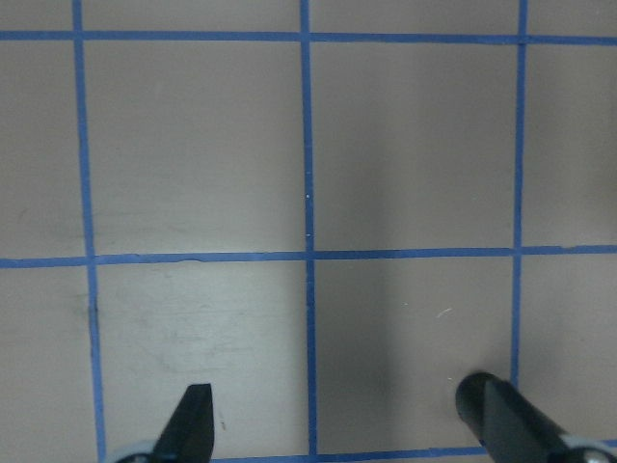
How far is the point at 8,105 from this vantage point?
1.566ft

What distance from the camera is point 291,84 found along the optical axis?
48.8cm

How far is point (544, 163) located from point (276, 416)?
42.1 cm

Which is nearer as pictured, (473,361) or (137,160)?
(137,160)

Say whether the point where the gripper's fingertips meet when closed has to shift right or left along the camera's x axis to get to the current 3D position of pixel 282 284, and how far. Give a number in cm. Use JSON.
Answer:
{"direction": "left", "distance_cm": 4.5}

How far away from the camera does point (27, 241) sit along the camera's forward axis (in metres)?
0.489

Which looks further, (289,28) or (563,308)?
(563,308)

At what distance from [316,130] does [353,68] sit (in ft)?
0.256

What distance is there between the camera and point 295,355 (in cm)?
51.1

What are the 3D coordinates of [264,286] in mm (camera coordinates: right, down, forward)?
(-54, 64, 504)

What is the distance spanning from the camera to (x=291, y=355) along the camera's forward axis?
0.511m

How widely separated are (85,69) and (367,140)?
314 mm

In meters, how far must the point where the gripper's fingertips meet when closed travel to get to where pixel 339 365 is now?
0.367

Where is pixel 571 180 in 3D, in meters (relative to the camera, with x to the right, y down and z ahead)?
(0.295, -0.057, 0.508)

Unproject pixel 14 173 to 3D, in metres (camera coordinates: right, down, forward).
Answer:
(-0.324, -0.063, 0.483)

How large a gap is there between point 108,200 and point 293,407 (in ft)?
1.028

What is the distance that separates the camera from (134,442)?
51.1 cm

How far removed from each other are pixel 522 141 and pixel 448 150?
8.4 centimetres

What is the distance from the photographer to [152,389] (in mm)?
508

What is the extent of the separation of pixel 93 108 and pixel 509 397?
1.613ft

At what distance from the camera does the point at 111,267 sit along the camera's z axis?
495 millimetres

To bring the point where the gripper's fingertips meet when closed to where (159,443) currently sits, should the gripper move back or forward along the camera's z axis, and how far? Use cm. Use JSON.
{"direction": "back", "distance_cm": 4.8}

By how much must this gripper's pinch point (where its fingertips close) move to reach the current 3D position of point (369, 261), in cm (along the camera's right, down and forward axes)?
(5.3, -2.3, 34.6)

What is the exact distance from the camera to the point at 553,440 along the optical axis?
0.111m
